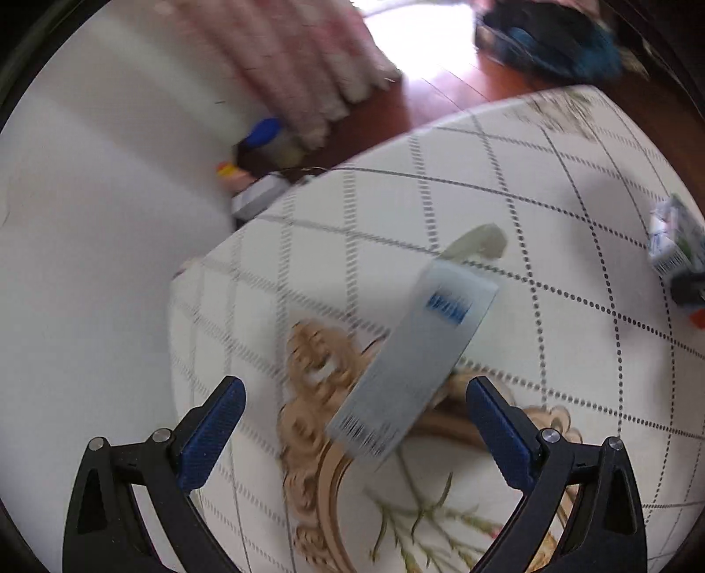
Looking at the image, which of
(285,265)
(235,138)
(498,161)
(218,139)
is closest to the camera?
(498,161)

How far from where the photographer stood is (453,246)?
14.9cm

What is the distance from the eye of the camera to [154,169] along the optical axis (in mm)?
528

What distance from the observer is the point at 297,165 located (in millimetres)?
917

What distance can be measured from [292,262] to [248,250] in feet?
0.181

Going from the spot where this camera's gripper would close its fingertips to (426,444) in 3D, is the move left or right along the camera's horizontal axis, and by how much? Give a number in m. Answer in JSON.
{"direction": "right", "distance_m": 0.038}

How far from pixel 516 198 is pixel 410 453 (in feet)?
0.538

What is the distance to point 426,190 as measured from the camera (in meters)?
0.167

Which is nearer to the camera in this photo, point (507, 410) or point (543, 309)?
point (507, 410)

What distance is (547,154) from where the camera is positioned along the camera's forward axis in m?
0.136

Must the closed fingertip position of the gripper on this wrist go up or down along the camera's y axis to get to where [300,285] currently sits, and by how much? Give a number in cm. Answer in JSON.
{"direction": "up", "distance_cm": 4.4}

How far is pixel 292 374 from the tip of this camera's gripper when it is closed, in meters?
0.059

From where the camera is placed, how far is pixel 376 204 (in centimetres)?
17.9

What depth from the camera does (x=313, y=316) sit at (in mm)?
175

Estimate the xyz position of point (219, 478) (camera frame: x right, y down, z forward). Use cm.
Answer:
(-11.7, 15.4, 17.5)

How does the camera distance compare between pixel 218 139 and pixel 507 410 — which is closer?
pixel 507 410

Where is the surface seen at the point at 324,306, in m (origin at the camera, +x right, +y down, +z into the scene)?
(-0.020, 0.005, 0.174)

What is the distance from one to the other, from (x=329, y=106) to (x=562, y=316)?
106.5cm

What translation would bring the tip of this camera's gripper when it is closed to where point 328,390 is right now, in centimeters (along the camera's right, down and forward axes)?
(-1.6, 2.0, 2.6)

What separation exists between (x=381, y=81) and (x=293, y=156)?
1.616ft

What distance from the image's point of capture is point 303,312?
179 millimetres

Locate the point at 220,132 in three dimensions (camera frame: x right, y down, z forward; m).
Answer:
(-0.581, -0.719, 0.899)

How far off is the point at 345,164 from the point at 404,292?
0.402 feet

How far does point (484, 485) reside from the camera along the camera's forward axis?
0.107m

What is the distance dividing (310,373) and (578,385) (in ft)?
0.521

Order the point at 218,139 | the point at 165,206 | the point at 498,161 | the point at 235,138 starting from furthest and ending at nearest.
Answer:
the point at 235,138
the point at 218,139
the point at 165,206
the point at 498,161

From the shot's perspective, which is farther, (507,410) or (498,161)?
(498,161)
